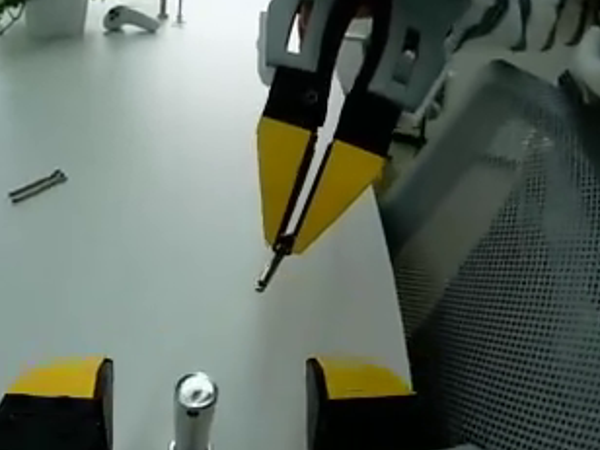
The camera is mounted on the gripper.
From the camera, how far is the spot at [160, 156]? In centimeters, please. About 34.9 cm
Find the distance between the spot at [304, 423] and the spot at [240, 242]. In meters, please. About 0.136 m
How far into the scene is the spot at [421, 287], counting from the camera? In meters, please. About 0.307 m
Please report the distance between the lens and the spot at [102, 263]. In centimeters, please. About 23.1 cm
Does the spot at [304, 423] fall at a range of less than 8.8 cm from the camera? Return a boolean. False
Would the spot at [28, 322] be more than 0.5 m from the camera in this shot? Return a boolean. False
